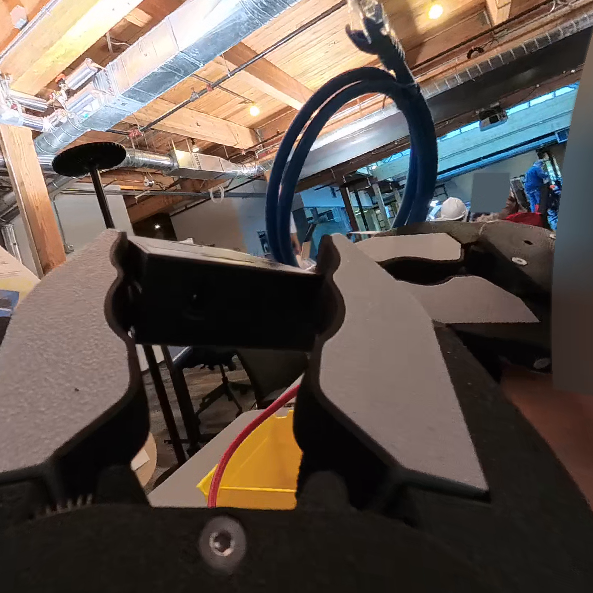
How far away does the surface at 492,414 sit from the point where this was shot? 8.0cm from the camera.
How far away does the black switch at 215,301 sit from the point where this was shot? 10.7cm from the camera.
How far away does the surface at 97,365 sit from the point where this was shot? 7.3cm from the camera.
